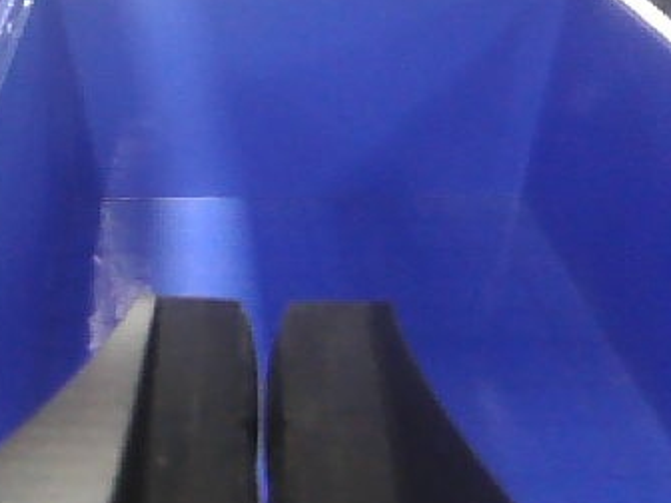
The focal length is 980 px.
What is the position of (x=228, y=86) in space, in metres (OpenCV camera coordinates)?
(-0.067, -0.103, 0.609)

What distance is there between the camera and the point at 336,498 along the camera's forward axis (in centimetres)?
8.4

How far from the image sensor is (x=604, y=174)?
562 mm

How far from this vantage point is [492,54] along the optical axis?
617mm

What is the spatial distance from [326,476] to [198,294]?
47.0 cm

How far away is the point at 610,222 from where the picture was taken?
55.6 centimetres

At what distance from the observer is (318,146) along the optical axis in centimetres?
63.9

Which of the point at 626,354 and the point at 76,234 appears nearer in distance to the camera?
the point at 626,354

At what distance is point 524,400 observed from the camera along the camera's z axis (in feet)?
1.703

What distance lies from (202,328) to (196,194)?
539 millimetres

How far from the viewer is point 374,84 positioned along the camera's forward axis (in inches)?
24.41

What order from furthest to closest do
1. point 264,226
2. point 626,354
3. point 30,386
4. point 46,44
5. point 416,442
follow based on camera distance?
1. point 264,226
2. point 626,354
3. point 46,44
4. point 30,386
5. point 416,442

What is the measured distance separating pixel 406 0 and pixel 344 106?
0.257 feet

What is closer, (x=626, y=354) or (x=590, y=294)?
(x=626, y=354)

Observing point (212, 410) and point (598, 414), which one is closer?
point (212, 410)

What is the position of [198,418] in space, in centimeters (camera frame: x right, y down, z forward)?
(-1.4, 1.6, 9.8)

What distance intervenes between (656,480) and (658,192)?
136 mm

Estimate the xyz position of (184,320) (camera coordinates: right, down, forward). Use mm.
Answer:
(-18, 8, 115)

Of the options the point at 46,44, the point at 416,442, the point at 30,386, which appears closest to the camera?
the point at 416,442

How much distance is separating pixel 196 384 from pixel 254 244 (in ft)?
1.661

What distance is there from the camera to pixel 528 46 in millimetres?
614

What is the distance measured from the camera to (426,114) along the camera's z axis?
635 millimetres

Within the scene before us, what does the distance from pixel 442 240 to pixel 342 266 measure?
0.071 meters
